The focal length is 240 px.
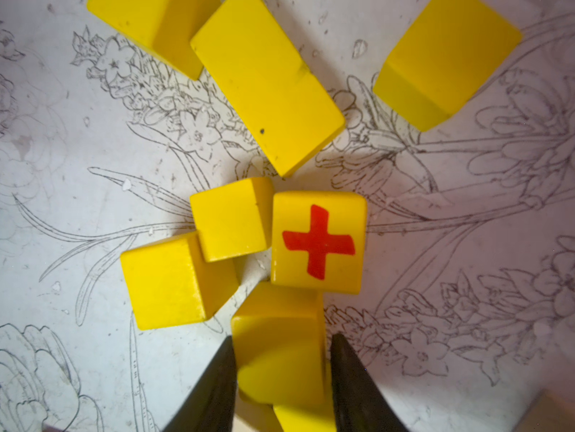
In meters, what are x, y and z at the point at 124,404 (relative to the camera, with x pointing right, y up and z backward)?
(-0.093, -0.100, -0.138)

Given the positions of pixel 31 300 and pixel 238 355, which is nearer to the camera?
pixel 238 355

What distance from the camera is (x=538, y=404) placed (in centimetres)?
9.6

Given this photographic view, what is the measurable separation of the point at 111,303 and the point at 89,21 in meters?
0.13

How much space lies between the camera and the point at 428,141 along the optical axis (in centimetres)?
9.4

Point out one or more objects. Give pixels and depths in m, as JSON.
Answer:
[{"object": "plain yellow wooden block", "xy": [276, 320], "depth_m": 0.081}, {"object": "red cross", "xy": [318, 241], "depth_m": 0.076}]

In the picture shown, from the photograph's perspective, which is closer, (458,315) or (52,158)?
(458,315)

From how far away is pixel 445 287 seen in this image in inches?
3.90

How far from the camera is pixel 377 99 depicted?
9.5 cm

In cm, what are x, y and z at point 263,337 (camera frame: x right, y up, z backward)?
(-0.8, -3.8, -8.3)

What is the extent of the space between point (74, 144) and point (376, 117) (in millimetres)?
149

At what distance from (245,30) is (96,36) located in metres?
0.09

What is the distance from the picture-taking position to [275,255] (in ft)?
0.26

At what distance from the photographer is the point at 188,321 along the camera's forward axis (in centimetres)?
8.8

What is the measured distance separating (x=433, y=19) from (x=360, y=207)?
2.07 inches

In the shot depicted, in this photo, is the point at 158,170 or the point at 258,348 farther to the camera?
the point at 158,170

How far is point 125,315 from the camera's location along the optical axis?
0.13m

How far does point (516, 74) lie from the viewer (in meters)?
0.09
